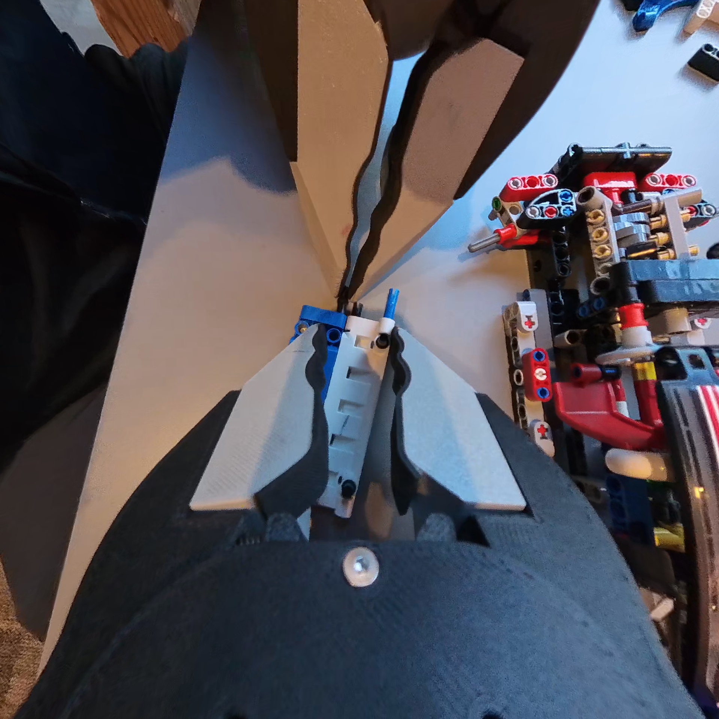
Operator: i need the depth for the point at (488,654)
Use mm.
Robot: About 41 mm.
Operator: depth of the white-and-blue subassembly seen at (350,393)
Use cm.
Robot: About 14.2 cm.
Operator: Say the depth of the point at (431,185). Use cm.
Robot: About 10.8 cm.
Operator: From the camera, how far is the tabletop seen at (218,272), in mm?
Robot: About 162 mm.
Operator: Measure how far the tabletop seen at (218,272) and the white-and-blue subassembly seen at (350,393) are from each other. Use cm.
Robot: About 9.7 cm.
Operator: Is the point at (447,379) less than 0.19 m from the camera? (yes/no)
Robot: Yes.
